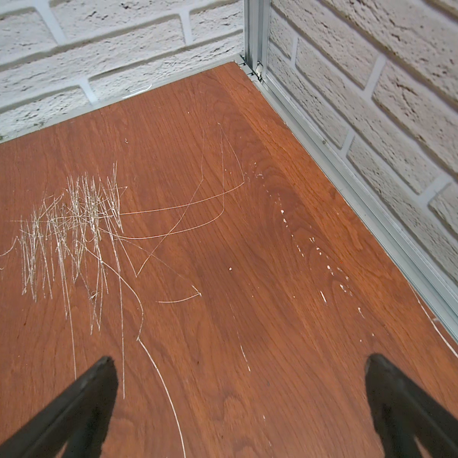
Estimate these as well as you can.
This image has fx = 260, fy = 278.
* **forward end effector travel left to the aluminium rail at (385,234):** 0.20m
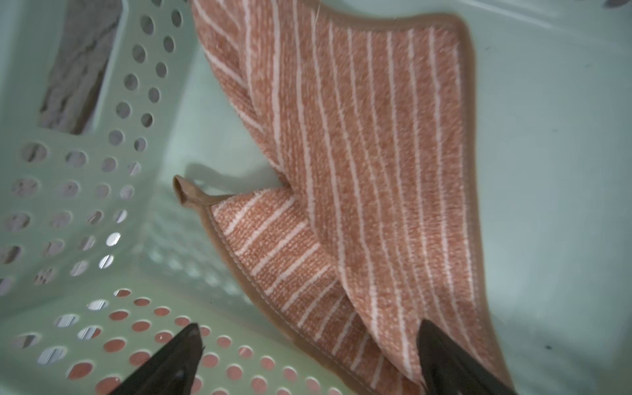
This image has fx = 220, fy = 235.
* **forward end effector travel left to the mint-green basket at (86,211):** 0.05m
